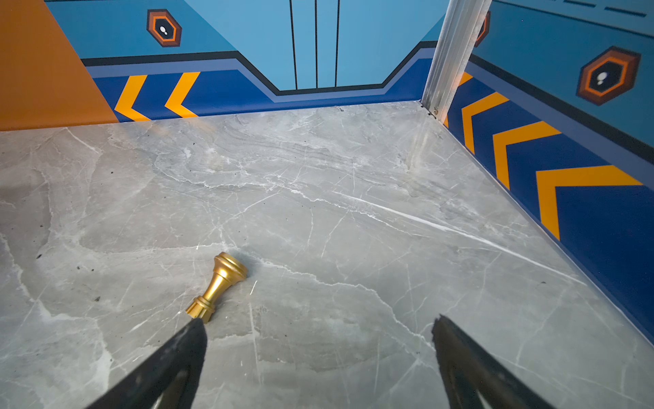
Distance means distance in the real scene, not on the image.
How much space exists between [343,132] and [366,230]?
0.17 meters

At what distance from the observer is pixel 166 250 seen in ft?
0.71

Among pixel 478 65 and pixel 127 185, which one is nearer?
pixel 127 185

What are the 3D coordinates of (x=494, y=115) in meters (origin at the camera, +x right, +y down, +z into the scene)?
(0.264, -0.116, 0.345)

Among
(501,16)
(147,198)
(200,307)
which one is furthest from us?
(501,16)

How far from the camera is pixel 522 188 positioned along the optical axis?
12.36 inches

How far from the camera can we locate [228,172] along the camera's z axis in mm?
291

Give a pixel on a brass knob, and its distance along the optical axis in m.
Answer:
(218,286), 0.175 m

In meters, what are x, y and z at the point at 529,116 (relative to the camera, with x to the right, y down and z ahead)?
(0.270, -0.098, 0.293)

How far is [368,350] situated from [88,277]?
0.24 meters

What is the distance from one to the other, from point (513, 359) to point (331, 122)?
325mm

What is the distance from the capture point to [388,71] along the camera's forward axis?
424 millimetres

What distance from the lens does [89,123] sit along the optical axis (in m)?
0.41

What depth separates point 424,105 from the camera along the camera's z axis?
46.2cm

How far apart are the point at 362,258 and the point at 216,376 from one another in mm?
136

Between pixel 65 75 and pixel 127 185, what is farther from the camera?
pixel 65 75

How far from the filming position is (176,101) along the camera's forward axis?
1.330ft

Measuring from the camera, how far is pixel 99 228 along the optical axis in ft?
0.77
